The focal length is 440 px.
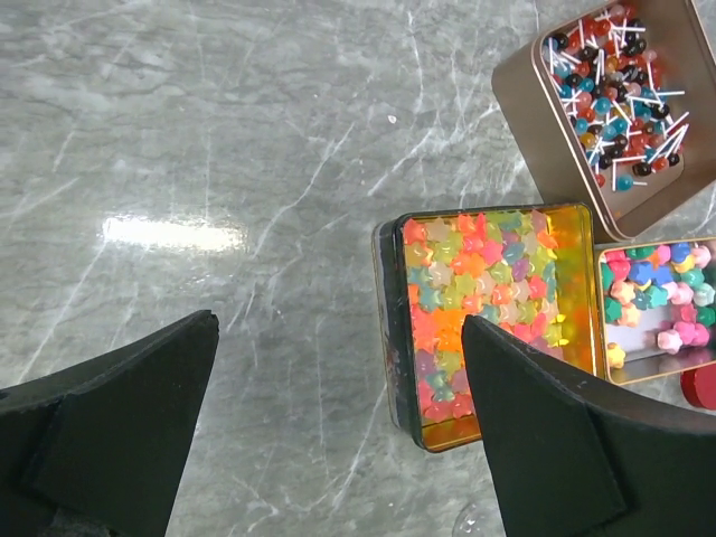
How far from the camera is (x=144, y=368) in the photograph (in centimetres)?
10.0

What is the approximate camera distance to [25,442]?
0.210 ft

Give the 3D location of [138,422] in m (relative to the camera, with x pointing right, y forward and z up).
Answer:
(-0.049, 0.097, -0.034)

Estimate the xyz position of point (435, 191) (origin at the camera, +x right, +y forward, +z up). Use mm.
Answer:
(67, 368, 67)

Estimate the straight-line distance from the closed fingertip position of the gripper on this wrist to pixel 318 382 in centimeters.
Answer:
20.0

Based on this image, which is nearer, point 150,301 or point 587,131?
point 150,301

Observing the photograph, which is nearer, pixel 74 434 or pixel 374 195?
pixel 74 434

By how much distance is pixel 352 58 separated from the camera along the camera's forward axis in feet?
1.138

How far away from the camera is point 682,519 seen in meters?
0.054

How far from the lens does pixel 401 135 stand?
0.359 m

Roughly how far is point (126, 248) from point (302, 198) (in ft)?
0.418

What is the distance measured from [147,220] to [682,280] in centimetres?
50.0

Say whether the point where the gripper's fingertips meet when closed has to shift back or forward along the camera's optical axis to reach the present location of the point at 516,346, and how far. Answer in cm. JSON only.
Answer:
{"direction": "back", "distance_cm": 3.9}

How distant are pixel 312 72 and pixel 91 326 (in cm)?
24.3

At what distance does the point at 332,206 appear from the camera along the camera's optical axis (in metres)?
0.340

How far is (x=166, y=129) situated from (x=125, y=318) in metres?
0.134

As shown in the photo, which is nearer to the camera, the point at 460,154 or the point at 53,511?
the point at 53,511

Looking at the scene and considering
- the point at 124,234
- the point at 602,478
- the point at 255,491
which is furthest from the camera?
the point at 255,491

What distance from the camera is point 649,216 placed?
0.386m

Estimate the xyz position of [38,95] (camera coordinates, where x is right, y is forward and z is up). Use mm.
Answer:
(-206, 281, 114)

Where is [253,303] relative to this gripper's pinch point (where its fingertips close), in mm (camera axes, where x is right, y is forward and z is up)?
(-70, 172, -6)

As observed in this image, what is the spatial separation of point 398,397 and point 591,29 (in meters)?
0.377

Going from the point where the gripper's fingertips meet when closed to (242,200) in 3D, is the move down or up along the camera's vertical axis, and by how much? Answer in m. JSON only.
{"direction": "up", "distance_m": 0.069}

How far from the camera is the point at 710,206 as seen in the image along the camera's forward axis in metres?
0.470

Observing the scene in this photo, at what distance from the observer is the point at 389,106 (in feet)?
1.168

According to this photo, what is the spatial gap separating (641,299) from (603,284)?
73mm

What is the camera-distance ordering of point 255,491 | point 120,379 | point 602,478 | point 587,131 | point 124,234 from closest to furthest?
point 602,478 → point 120,379 → point 124,234 → point 255,491 → point 587,131
